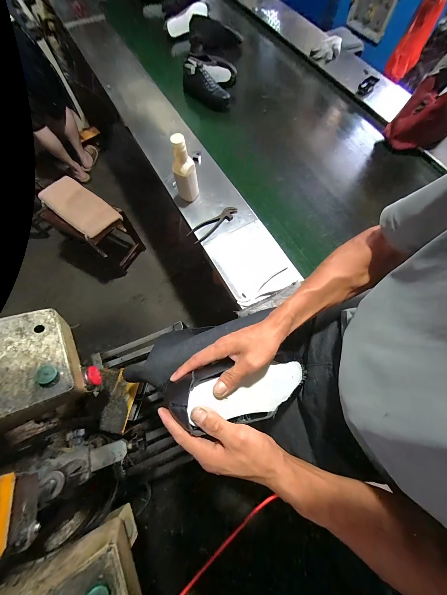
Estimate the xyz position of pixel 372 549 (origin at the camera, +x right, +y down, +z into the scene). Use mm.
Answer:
(172, 293, 245)

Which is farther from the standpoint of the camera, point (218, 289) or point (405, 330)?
point (218, 289)

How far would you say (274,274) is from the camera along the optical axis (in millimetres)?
664

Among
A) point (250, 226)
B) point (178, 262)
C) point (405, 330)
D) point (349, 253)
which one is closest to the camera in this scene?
point (405, 330)

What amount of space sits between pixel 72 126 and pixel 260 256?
71.84 inches

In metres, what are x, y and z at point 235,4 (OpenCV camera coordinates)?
(0.073, -1.753, 1.265)

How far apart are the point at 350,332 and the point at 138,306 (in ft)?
4.318

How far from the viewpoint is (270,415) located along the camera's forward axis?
33.2cm

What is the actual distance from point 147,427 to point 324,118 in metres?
1.652

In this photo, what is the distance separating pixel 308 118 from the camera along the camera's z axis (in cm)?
102.4

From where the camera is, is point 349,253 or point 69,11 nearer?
point 349,253

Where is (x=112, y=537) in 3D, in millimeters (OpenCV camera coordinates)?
(-233, 504, 444)

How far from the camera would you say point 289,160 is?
963mm

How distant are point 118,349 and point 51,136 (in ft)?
5.030

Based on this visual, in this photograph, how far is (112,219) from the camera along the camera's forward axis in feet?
3.580

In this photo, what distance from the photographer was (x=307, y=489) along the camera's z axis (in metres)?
0.258

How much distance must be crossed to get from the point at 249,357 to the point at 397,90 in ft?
5.089

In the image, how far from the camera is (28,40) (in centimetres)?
110.6

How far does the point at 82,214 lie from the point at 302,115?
1198 mm

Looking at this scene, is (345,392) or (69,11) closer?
(345,392)

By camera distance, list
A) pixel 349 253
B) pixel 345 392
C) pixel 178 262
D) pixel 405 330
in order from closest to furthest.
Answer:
pixel 405 330 → pixel 345 392 → pixel 349 253 → pixel 178 262

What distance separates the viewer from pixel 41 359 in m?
0.517

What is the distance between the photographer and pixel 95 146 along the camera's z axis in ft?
6.056
